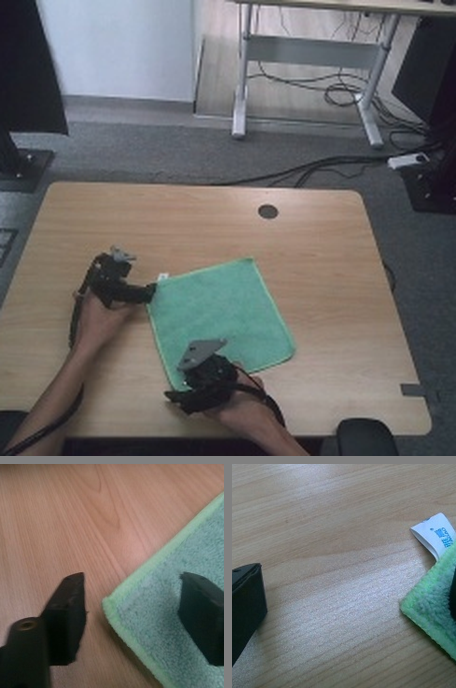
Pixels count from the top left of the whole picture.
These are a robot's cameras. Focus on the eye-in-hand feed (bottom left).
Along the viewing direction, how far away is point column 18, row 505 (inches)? That's 6.4 in.
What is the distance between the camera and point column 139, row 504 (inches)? The camera is 6.0 in from point column 139, row 504.
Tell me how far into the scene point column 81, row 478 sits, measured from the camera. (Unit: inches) Approximately 6.7 in.
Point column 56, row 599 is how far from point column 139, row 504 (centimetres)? Straight line: 10.8 cm.
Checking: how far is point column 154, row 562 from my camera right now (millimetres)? The depth is 129 mm.
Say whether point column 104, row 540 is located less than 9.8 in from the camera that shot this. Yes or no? yes
